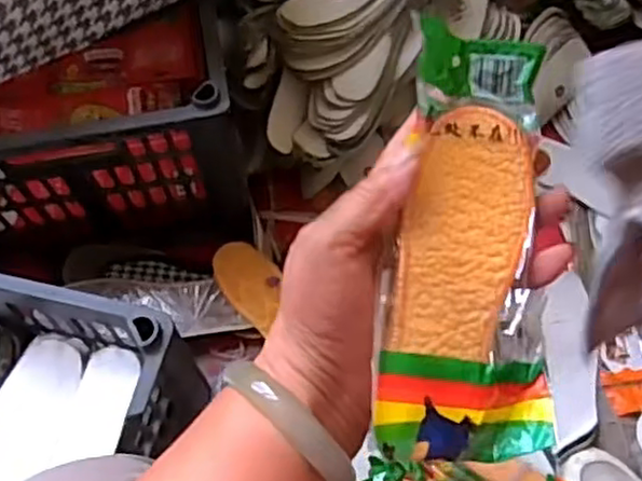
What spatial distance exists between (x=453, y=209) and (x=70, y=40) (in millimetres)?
508

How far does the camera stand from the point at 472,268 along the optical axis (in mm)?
318

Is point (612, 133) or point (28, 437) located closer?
point (612, 133)

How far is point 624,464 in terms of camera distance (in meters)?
0.79

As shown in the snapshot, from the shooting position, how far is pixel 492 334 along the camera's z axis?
31.7cm

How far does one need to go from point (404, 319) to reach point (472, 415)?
0.05 m

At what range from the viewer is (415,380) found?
30.1cm

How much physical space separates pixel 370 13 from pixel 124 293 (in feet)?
1.40

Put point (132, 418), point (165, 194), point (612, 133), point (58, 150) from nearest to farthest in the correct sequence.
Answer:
point (612, 133) → point (132, 418) → point (58, 150) → point (165, 194)

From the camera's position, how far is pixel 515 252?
0.33 metres

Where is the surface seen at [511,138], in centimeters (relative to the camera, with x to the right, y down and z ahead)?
(9.0, -4.8, 34.3)

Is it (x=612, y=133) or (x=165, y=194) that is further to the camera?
(x=165, y=194)

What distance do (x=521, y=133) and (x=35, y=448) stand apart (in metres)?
0.49

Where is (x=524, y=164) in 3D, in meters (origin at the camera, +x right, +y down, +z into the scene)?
(0.096, -0.036, 0.342)

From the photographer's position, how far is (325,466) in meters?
0.30

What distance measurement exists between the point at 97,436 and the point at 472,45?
1.494 ft

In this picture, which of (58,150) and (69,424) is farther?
(58,150)

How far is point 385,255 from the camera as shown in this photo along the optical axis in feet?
1.03

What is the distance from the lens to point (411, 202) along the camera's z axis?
0.32 meters

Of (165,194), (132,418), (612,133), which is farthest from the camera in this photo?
(165,194)

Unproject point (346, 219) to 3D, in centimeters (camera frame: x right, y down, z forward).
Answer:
(1.1, -0.9, 30.0)

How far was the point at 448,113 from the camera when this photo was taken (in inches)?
13.37

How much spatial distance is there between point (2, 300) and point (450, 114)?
0.47 m
